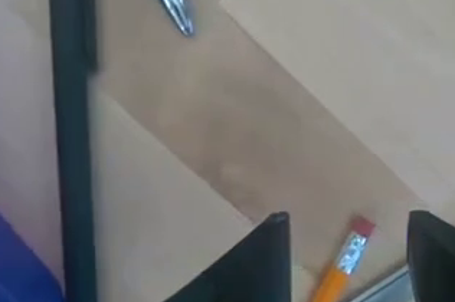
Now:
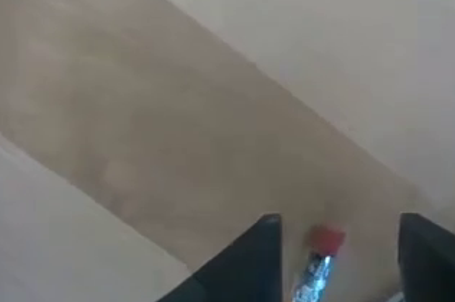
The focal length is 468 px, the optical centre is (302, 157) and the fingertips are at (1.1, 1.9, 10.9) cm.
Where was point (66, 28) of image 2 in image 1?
[210, 74]
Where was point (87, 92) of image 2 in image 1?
[215, 115]
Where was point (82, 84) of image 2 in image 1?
[214, 110]
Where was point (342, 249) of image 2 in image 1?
[373, 233]
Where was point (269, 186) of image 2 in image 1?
[325, 187]
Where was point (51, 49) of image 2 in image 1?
[197, 86]
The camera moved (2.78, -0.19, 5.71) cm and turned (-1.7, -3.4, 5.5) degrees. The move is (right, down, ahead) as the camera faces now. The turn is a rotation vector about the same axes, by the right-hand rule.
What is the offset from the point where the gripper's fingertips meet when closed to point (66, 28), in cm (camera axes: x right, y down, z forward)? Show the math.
In image 1: (210, 74)
Lens distortion: small
With the camera's turn undone = (210, 74) rotated by (1.7, 3.4, -5.5) degrees = (230, 68)
Parallax in x = 230 - 66 = 164 px
Pixels from centre = 230 - 302 = -72 px
Depth = (focal length * move right - pixels from centre * move ahead) / parallax = (468 * 2.78 - (-72) * 5.71) / 164 = (1301.04 - (-411.12)) / 164 = 1712.16 / 164 = 10.4 cm
Right of the camera = (x - centre x) * depth / focal length = (66 - 302) * 10.4 / 468 = -5.2 cm
Down from the camera = (y - centre y) * depth / focal length = (28 - 157) * 10.4 / 468 = -2.9 cm
Offset = (right, down, depth) - fingertips = (-5.2, -2.9, 10.4) - (1.1, 1.9, 10.9) = (-6.3, -4.8, -0.5) cm
Between the fingers? no
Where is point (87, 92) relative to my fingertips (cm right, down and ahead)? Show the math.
In image 1: (215, 115)
Lens distortion: small
With the camera's turn undone = (215, 115) rotated by (1.7, 3.4, -5.5) degrees = (239, 109)
Parallax in x = 239 - 87 = 152 px
Pixels from centre = 239 - 302 = -63 px
Depth = (focal length * move right - pixels from centre * move ahead) / parallax = (468 * 2.78 - (-63) * 5.71) / 152 = (1301.04 - (-359.73)) / 152 = 1660.77 / 152 = 10.9 cm
Right of the camera = (x - centre x) * depth / focal length = (87 - 302) * 10.9 / 468 = -5.0 cm
Down from the camera = (y - centre y) * depth / focal length = (92 - 157) * 10.9 / 468 = -1.5 cm
Offset = (right, down, depth) - fingertips = (-5.0, -1.5, 10.9) - (1.1, 1.9, 10.9) = (-6.1, -3.4, 0.0) cm
Between the fingers? no
